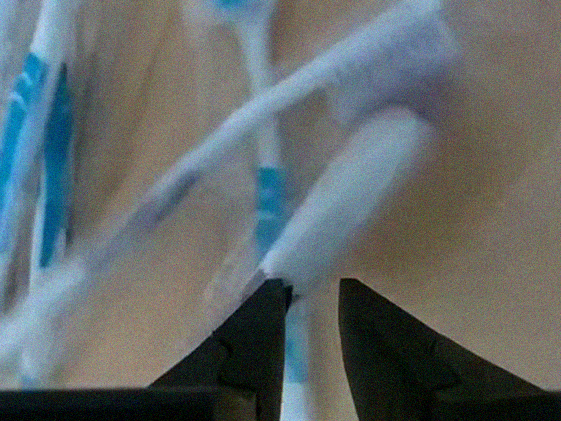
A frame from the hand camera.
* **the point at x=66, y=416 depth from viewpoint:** 4 cm
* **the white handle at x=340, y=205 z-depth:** 11 cm
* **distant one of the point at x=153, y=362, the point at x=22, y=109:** The point at x=153, y=362
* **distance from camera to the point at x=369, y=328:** 8 cm
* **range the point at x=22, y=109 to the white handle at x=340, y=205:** 9 cm
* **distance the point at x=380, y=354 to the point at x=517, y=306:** 6 cm
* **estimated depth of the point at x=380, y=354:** 8 cm
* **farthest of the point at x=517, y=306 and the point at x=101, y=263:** The point at x=101, y=263
